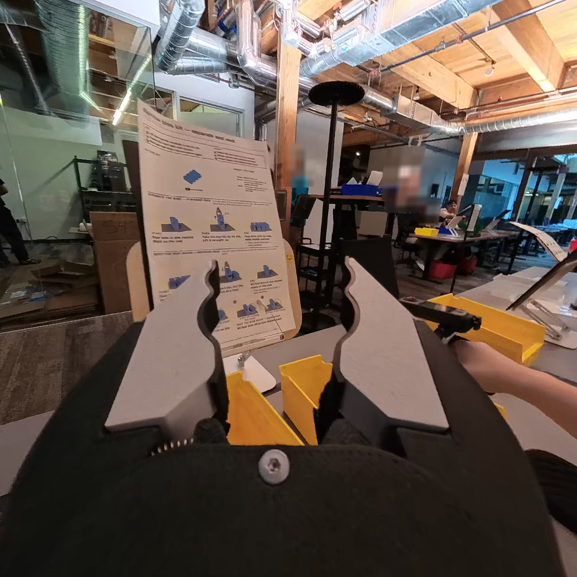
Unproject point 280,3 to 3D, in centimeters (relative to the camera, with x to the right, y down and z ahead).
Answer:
(-7.4, -252.0, 227.4)

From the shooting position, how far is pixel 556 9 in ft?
10.163

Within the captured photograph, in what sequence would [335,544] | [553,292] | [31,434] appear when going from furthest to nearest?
[553,292] → [31,434] → [335,544]

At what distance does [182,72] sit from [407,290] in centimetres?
391.4

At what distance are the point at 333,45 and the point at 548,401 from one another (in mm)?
3324

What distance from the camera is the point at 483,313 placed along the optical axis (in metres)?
0.954

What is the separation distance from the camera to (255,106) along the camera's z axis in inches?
164.29

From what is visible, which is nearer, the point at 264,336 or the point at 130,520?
the point at 130,520

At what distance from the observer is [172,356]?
0.253ft

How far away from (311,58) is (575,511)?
3889 millimetres

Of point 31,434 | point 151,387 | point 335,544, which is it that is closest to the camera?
point 335,544

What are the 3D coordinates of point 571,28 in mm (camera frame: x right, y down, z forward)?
(3643, -3355, 3412)

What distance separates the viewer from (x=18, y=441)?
1.437 feet

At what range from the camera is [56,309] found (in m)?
2.270

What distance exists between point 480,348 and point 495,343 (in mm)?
466

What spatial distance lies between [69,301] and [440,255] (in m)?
5.182

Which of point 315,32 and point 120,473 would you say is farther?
point 315,32

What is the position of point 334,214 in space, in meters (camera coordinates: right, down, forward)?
(0.491, -0.803, 2.835)

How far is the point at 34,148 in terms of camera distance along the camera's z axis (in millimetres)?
4557

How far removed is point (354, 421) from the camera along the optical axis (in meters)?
0.071

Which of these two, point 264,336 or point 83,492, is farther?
point 264,336

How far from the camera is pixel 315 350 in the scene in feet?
2.595

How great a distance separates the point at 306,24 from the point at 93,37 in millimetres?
2649
